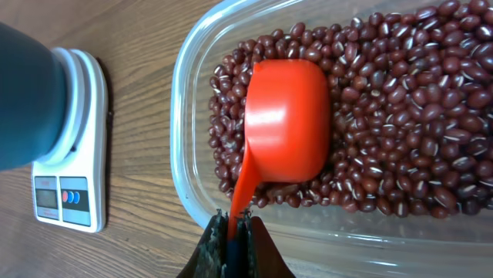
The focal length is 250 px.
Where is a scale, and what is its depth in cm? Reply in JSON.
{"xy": [69, 201], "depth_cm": 29.4}
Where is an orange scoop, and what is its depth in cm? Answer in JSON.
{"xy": [286, 111], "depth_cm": 10.5}
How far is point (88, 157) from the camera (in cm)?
27.2
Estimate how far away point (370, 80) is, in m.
0.115
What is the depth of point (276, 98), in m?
0.107
